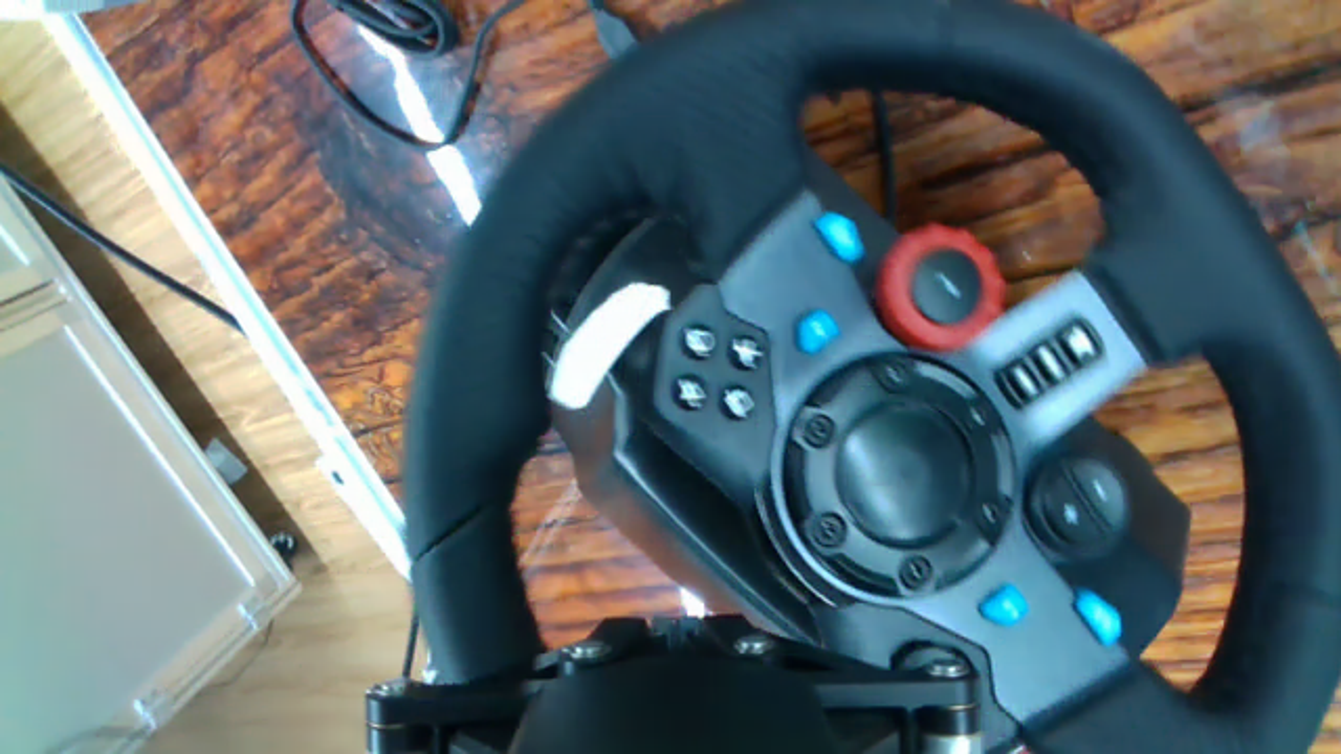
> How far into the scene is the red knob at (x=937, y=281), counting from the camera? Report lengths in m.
0.249
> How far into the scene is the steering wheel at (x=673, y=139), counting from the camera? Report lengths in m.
0.253
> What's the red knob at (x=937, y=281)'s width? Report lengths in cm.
3.2
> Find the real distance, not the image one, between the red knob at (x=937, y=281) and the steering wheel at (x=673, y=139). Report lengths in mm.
80
